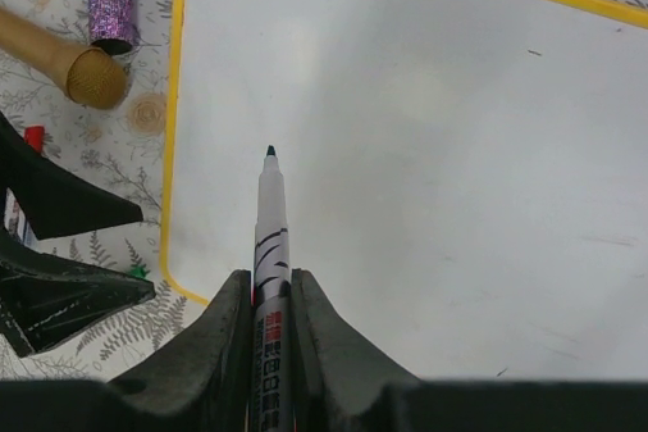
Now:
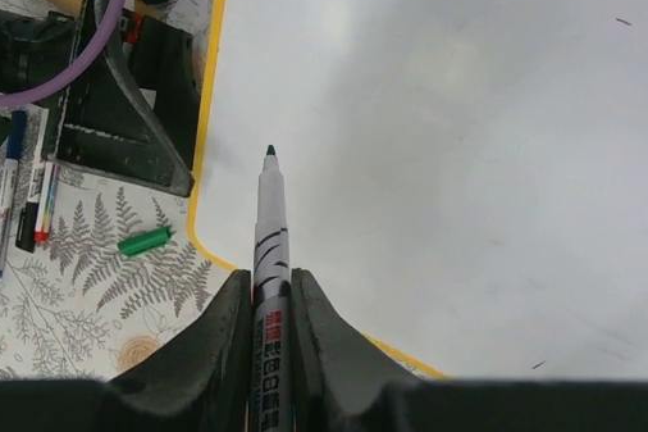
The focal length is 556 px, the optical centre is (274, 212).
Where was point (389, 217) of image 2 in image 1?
[349, 242]
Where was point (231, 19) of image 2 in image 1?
[187, 68]
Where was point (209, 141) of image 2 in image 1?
[175, 182]
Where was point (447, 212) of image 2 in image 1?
[401, 233]
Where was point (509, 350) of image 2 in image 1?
[473, 360]
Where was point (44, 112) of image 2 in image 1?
hidden
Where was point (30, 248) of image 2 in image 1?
hidden
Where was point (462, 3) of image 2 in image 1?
[394, 43]
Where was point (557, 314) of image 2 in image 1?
[512, 322]
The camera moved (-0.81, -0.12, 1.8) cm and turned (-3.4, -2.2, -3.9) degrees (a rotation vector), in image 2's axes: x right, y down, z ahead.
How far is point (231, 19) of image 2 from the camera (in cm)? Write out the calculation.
Same point in image 1: (187, 68)
Lens distortion: small
Without the rotation = (187, 68) rotated by (3.4, 2.2, 3.9) degrees = (219, 28)
Shift in x = 219 − 231 = -12 px
Pixels from centre = 219 − 274 = -55 px
Depth = (focal length × move right − pixels from centre × move ahead) ÷ shift = (556 × (-0.81) − (-55) × 1.8) ÷ (-12) = (-450.36 − (-99)) ÷ (-12) = -351.36 ÷ (-12) = 29.3 cm
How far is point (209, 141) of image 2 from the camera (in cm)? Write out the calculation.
Same point in image 1: (175, 182)
Lens distortion: small
Without the rotation = (175, 182) rotated by (3.4, 2.2, 3.9) degrees = (200, 143)
Shift in x = 200 − 209 = -9 px, too small to triangulate
Depth ≈ 34.4 cm
